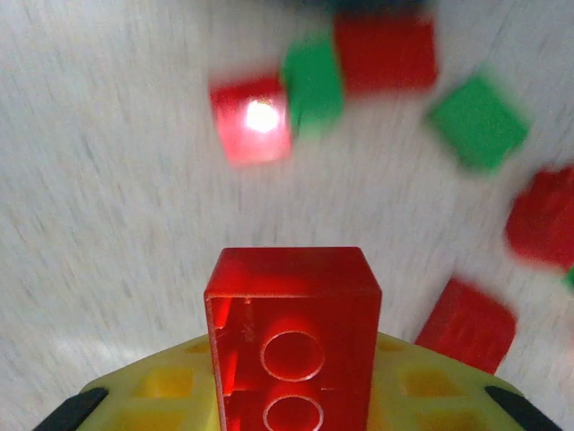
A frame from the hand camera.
Which sits further from the lens, point (34,48) or the red lego brick at (291,328)?
Answer:
point (34,48)
How far would I have to move to get from the red lego brick at (291,328) to point (169,316) in a straight line? (Unit: m)
Answer:
0.137
how far behind point (148,357), depth-wise, is point (432,187)? (Unit: m)
Answer:
0.105
